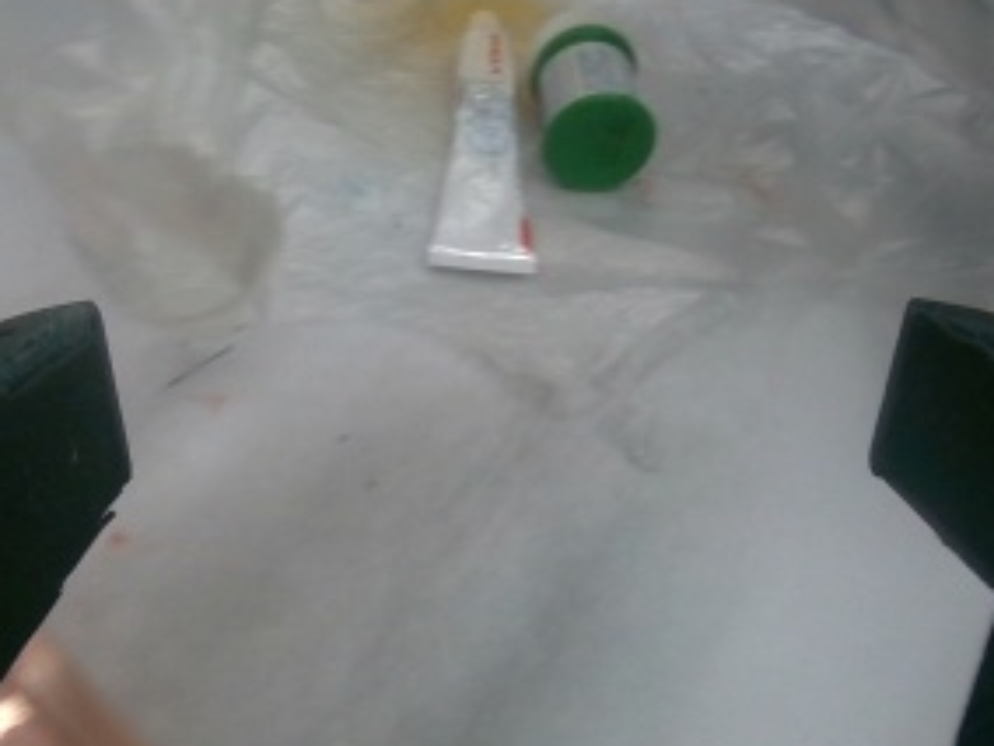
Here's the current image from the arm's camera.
Does the green lid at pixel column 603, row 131 measure over 2 centimetres across? (Y/N)
Y
Express, in the camera's frame, the shift needed to bring the small white tube at pixel column 484, row 236 to the location of the green lid at pixel column 603, row 131: left/right, up/down, forward/back.
4.0 centimetres to the right, 3.7 centimetres up and 0.7 centimetres forward
